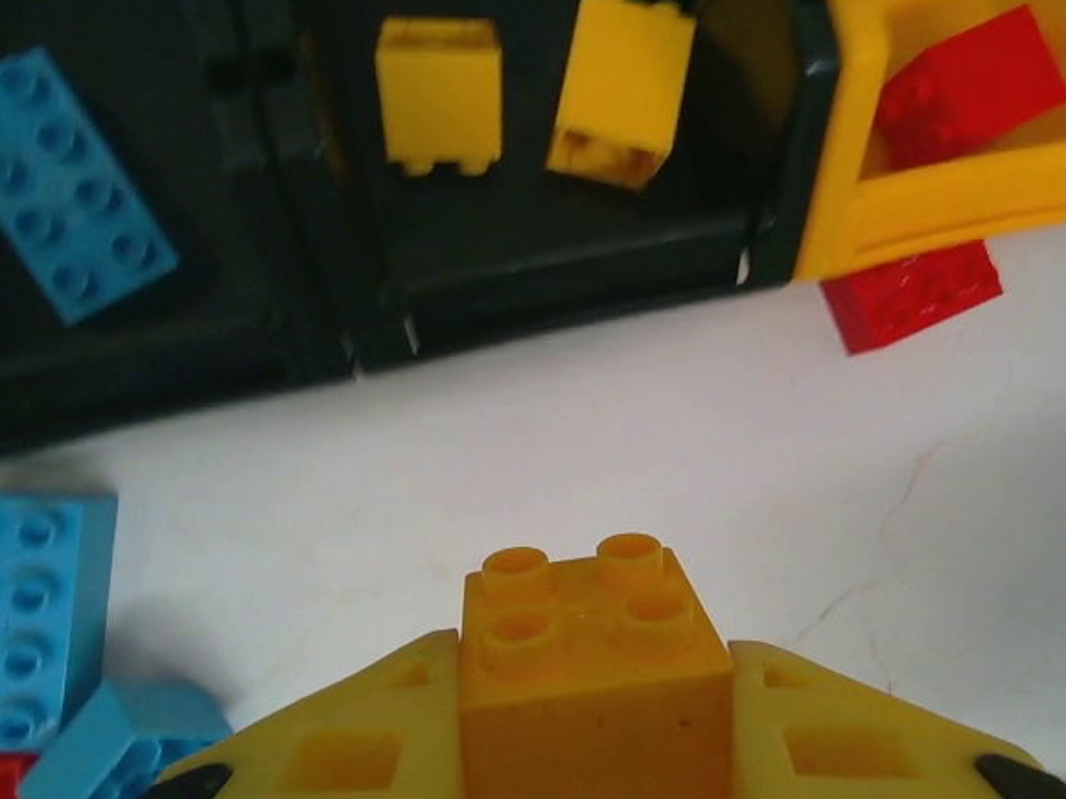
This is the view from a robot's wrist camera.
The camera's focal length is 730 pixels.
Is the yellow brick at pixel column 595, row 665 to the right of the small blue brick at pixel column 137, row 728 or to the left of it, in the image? Right.
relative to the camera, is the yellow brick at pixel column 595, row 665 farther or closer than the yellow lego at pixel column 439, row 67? Closer.
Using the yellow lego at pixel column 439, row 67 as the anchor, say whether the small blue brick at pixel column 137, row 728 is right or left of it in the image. Left.
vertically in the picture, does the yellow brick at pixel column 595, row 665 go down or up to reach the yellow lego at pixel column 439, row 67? Up.
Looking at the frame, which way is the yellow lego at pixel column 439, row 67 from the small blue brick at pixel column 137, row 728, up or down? Up.
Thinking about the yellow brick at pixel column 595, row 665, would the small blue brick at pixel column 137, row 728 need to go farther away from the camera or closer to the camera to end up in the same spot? Closer.
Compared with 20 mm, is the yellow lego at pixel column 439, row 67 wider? Yes.
